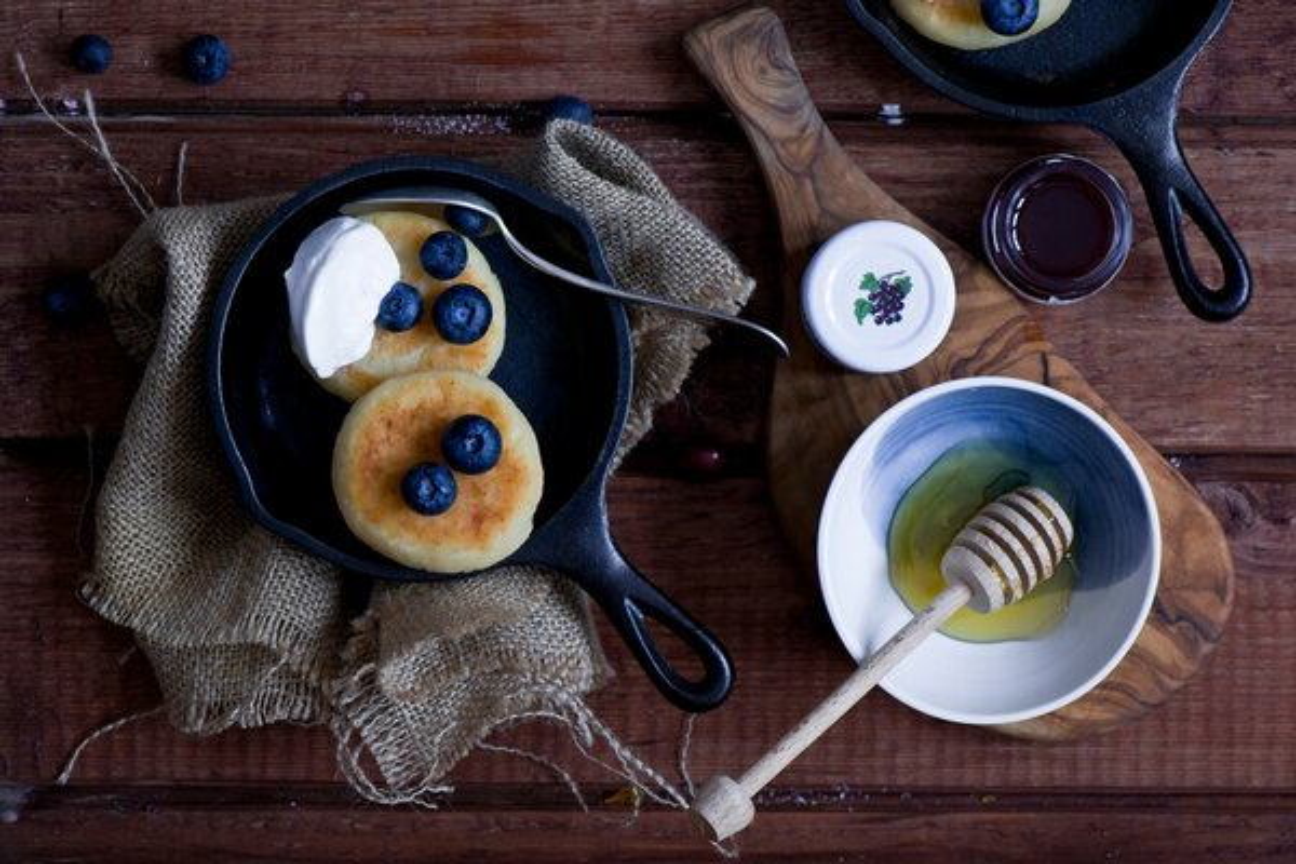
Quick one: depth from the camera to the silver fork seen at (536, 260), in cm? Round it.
84 centimeters

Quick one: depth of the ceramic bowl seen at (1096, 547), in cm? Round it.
87 centimeters

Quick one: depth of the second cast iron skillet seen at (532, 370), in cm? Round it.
87 centimeters

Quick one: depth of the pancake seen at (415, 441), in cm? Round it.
83 centimeters

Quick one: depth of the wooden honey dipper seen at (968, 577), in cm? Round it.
84 centimeters

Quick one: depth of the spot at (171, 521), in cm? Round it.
86 centimeters

